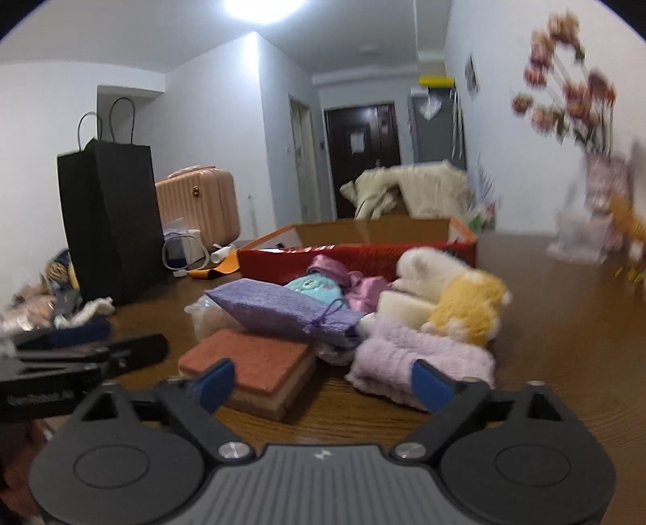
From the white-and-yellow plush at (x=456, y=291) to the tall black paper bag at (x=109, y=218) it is twenty-two inches.
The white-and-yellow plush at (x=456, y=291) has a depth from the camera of ten inches.
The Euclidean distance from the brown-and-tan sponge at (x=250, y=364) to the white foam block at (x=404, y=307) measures six inches.
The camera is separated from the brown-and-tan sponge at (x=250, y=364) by eight inches.
